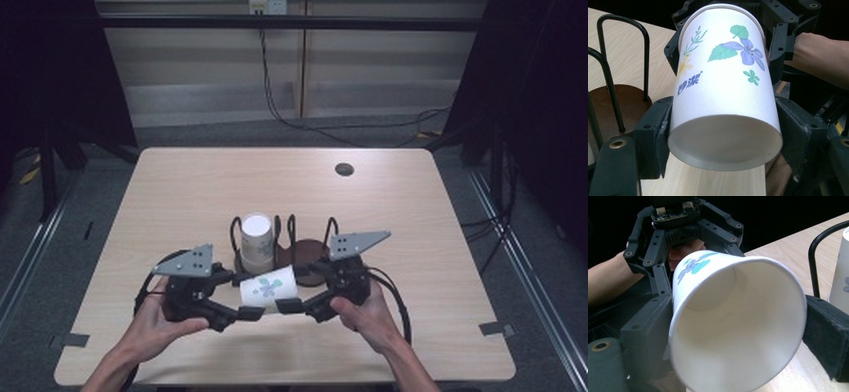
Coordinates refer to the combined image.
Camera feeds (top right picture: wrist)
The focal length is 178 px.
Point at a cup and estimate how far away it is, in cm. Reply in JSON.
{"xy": [724, 94], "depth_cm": 6.5}
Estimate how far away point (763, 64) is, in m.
0.08
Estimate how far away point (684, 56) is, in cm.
8.9
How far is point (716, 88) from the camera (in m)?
0.07
